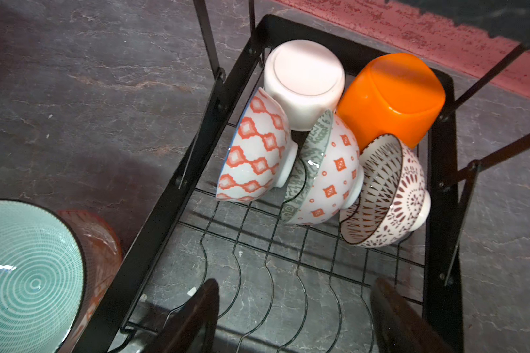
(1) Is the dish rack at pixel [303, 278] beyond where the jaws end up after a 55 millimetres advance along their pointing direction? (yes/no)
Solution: yes
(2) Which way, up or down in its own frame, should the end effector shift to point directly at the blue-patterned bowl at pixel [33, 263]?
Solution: down
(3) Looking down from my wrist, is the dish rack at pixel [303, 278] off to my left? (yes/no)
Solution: no
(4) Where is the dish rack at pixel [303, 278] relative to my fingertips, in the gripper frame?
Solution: right 0.6 inches / down 5.1 inches / forward 4.2 inches
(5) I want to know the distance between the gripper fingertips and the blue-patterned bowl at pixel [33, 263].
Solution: approximately 8.4 inches
